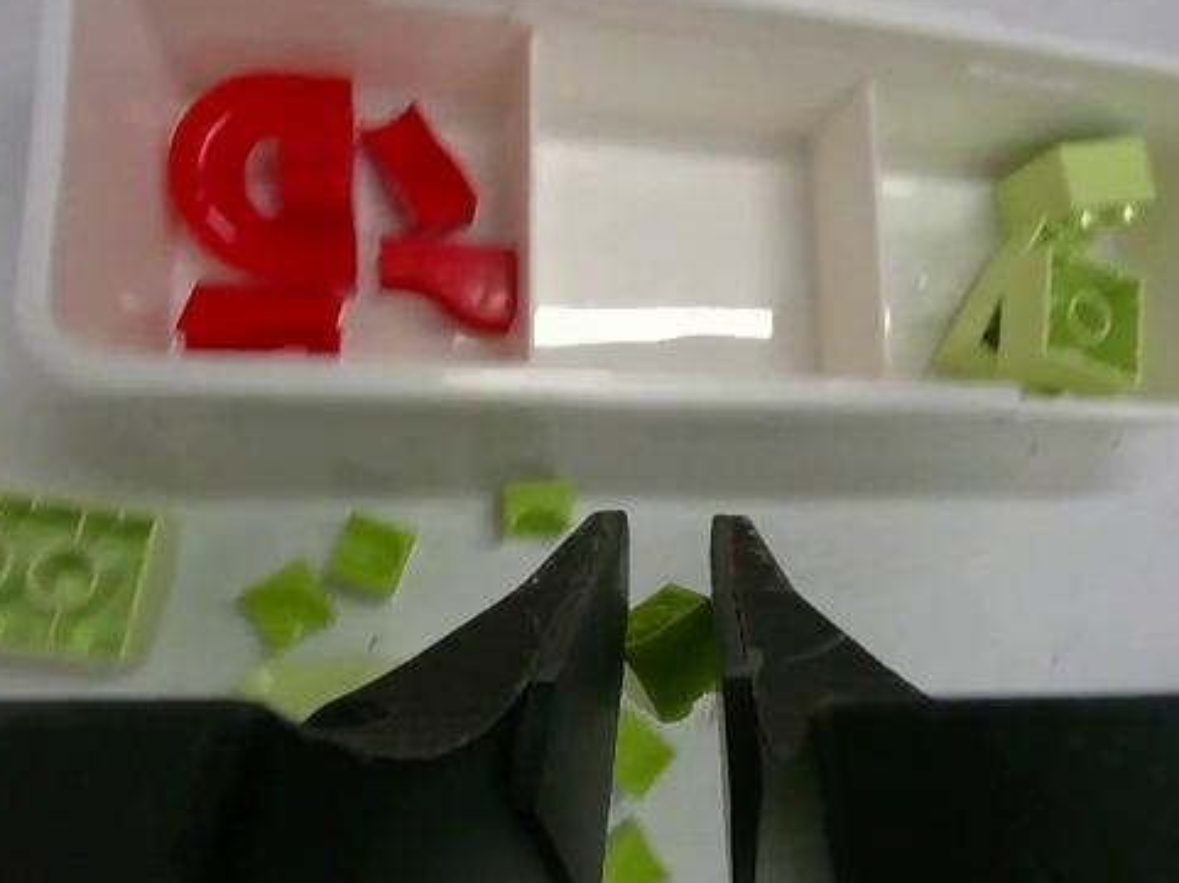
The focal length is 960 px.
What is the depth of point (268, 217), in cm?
22.1
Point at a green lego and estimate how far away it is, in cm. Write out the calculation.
Pixel: (42, 577)
Edges: (35, 658), (56, 498)
Apparent size = √((56 − 35)² + (658 − 498)²) = 161 px
Physical size ≈ 3.2 cm
Depth = focal length × physical size ÷ apparent size = 960 × 3.2 ÷ 161 = 19.1 cm
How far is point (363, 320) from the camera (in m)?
0.235
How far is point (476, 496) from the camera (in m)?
0.242
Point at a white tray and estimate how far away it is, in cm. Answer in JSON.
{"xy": [734, 177], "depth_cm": 27.1}
